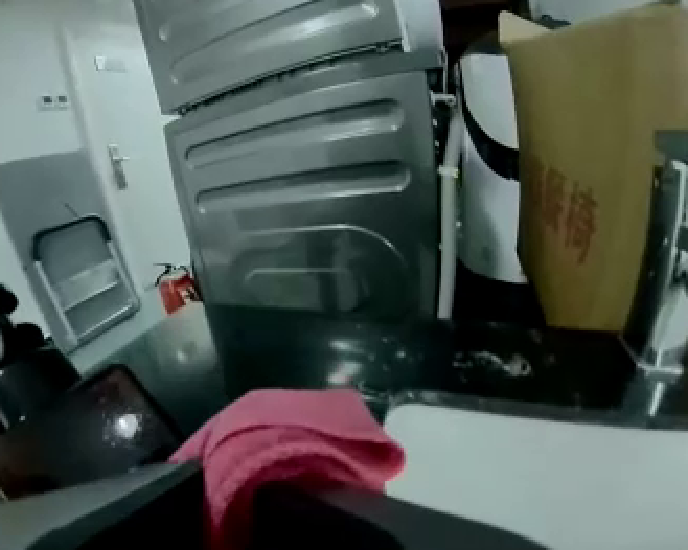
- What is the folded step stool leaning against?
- The folded step stool is leaning against the wall next to the white door.
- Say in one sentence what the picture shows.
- The picture shows a wide-angle view of a pinkish-red cloth over a dark counter beside a white basin, with grey metal panels and a cardboard box behind.
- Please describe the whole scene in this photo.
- A pinkish-red cloth is at the front, by a shiny dark counter with a white basin and a metal tap. Behind the counter are large grey metal panels with raised ridges, a white cylindrical object and a brown cardboard box with red writing. On the left, a folded step stool leans against the wall near a white door, and a red fire extinguisher stands on the floor.
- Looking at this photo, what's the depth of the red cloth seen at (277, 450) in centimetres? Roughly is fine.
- 9 centimeters.
